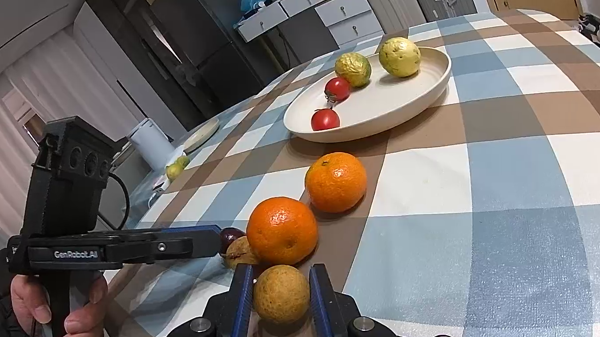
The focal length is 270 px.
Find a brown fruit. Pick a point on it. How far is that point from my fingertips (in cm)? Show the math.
Where the fingertips would meet: pixel (281, 282), depth ≈ 12.9 cm
Brown fruit: pixel (281, 294), depth ≈ 12.2 cm
Forward = object depth − fingertip depth = 12.2 − 12.9 = -0.7 cm
Right of the fingertips ≈ 0.0 cm
Down from the fingertips ≈ 0.4 cm
Total distance = √(forward² + right² + down²) = √((-0.7)² + 0.0² + 0.4²) = 0.8 cm
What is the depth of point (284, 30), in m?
2.055
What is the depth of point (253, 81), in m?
2.089
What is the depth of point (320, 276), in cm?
11.2
